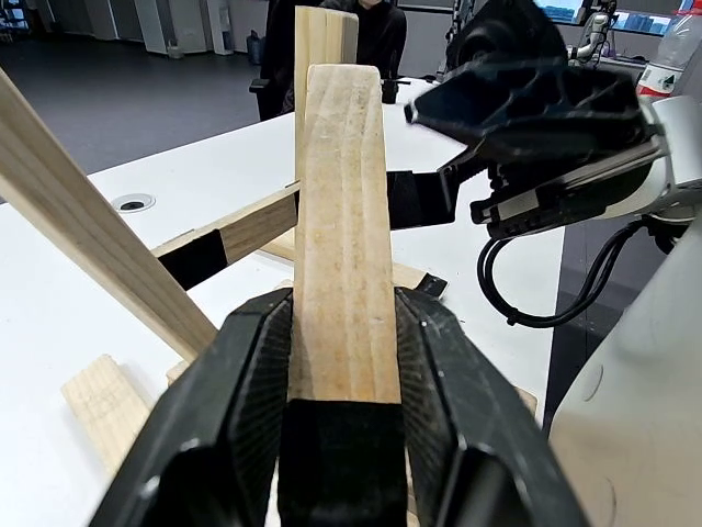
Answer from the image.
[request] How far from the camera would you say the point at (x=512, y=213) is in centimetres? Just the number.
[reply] 15.3
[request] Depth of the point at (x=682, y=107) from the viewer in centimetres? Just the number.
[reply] 16.8
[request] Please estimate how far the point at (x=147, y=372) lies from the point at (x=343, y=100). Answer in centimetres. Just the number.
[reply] 25.7
